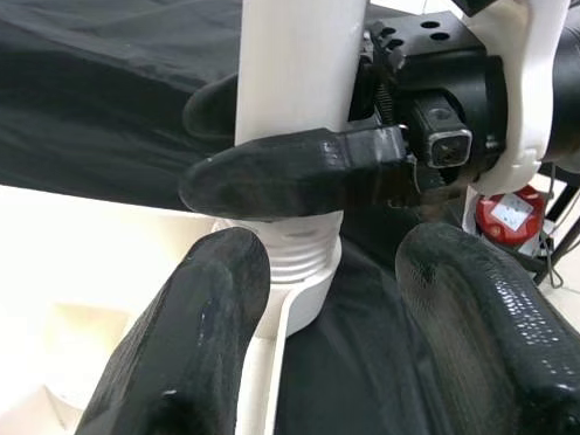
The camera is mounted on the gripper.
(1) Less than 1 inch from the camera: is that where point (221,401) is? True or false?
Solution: false
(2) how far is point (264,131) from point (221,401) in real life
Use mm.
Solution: 102 millimetres
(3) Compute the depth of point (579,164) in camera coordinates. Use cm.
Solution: 16.8 centimetres
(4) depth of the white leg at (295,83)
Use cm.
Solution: 14.2 centimetres
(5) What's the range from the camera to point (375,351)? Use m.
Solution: 0.216 metres
